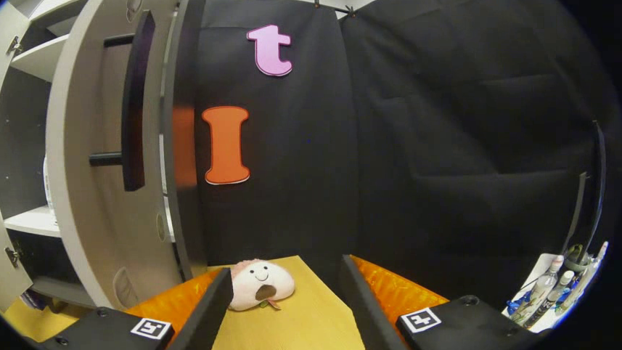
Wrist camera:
### Work out how far point (218, 49) is from the camera's viewpoint.
76.3 cm.

### Is it the case that point (322, 176) is closer to the camera than point (166, 325)? Write 1 for yes and 0 for no.
0

### Give me the range from the camera to point (176, 181).
31.7 cm.

